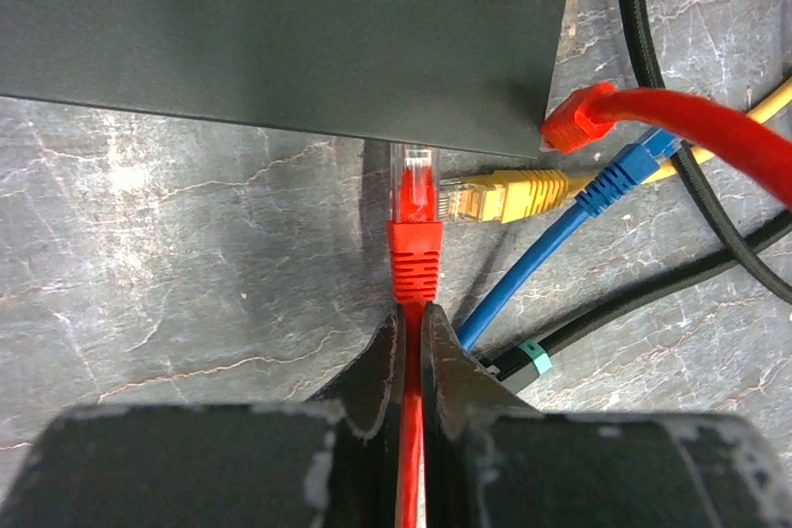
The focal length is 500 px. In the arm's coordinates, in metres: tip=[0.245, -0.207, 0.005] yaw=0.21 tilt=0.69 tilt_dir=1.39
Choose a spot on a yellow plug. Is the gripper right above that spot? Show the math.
Yellow plug: at (509, 196)
Spot straight below the gripper: (410, 311)
Gap right in the image ≈ 0.026 m
Gap up in the image ≈ 0.035 m
Image right, in the arm's axes = (cos(yaw), sin(yaw)) = (cos(0.21), sin(0.21)) = (0.978, 0.208)
Image up, in the arm's axes = (-sin(yaw), cos(yaw)) = (-0.208, 0.978)
Move = gap right * image right + gap up * image up = 0.026 * (0.978, 0.208) + 0.035 * (-0.208, 0.978) = (0.018, 0.040) m
New position = tip + move = (0.245, -0.207) + (0.018, 0.040) = (0.263, -0.167) m
Length of the move = sqrt(0.018^2 + 0.040^2) = 0.044 m
Lined up (within 0.02 m)? 0.044 >= 0.02, so no
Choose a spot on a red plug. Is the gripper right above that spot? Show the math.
Red plug: at (573, 127)
Spot straight below the gripper: (410, 311)
Gap right in the image ≈ 0.032 m
Gap up in the image ≈ 0.055 m
Image right, in the arm's axes = (cos(yaw), sin(yaw)) = (cos(0.21), sin(0.21)) = (0.978, 0.208)
Image up, in the arm's axes = (-sin(yaw), cos(yaw)) = (-0.208, 0.978)
Move = gap right * image right + gap up * image up = 0.032 * (0.978, 0.208) + 0.055 * (-0.208, 0.978) = (0.020, 0.060) m
New position = tip + move = (0.245, -0.207) + (0.020, 0.060) = (0.265, -0.147) m
Length of the move = sqrt(0.020^2 + 0.060^2) = 0.063 m
Lined up (within 0.02 m)? 0.063 >= 0.02, so no
